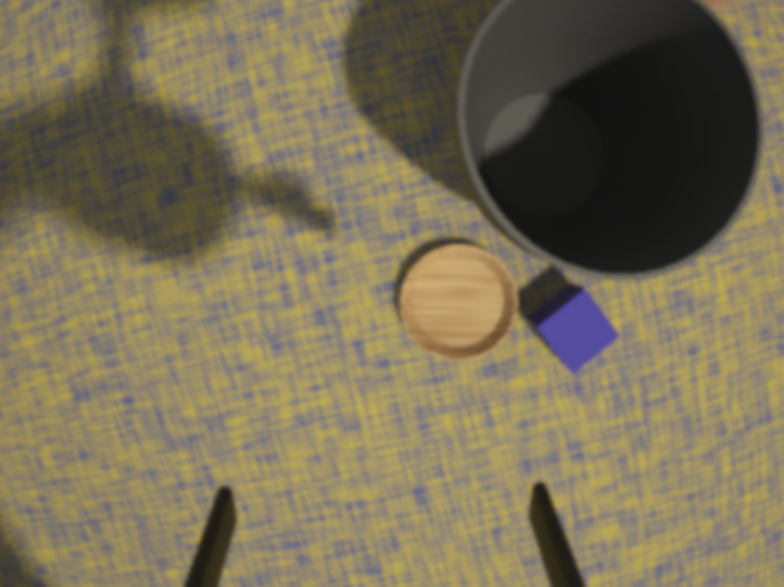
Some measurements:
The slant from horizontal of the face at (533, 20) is 87°.
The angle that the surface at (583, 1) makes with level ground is 88°.
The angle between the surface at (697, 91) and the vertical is 3°.
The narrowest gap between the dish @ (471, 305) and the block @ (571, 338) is 0.7 cm.
